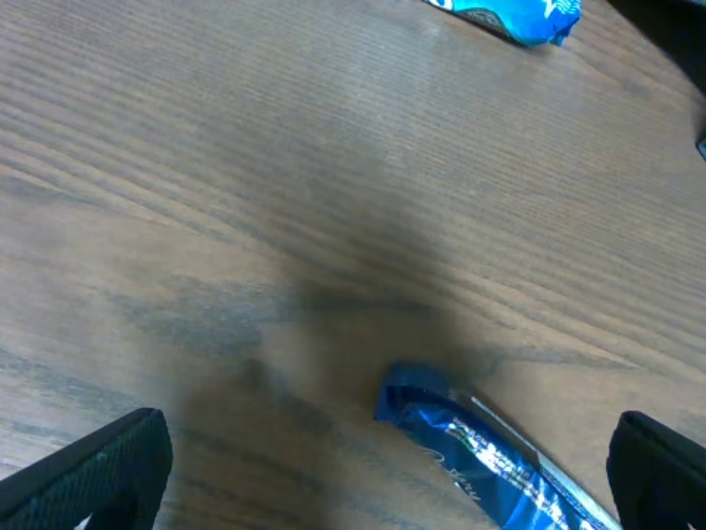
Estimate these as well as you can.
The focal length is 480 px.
| hand lateral shift for the bright blue packet at (534,22) | 86 millimetres to the right |
| the bright blue packet at (534,22) depth value | 272 millimetres |
| gripper-frame up/down to the bright blue packet at (534,22) | 78 millimetres up |
